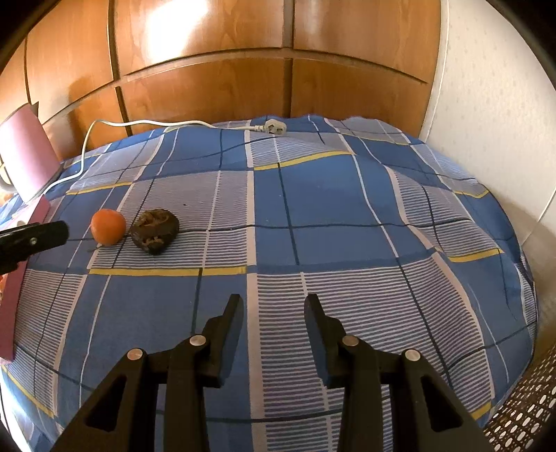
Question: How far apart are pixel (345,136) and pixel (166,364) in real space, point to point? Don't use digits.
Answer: Four hundred ten millimetres

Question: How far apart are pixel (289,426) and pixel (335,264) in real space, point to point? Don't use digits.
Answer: One hundred twenty-five millimetres

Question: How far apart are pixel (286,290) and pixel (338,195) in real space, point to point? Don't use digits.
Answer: One hundred thirty-two millimetres

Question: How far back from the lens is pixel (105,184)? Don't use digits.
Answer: Two hundred fifty-two millimetres

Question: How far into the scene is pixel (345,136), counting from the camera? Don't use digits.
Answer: Three hundred forty-five millimetres

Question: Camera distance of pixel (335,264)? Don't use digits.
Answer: One hundred sixty-eight millimetres

